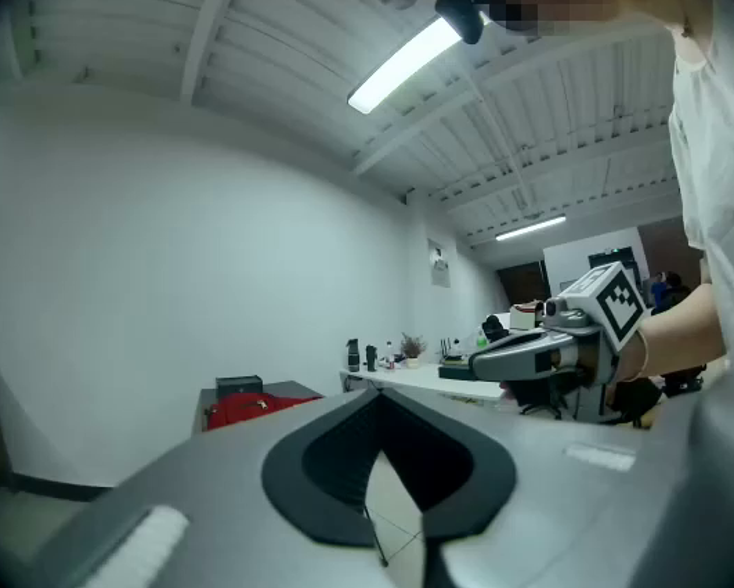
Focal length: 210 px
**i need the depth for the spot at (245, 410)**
51.9 cm.

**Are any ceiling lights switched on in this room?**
Yes, there are bright lights glowing on the ceiling.

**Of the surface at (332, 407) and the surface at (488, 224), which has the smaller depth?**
The surface at (332, 407).

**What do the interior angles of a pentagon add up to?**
540 degrees

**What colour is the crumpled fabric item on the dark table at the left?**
Red

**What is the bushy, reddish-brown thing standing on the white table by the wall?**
It looks like a small potted plant or dried flower arrangement.

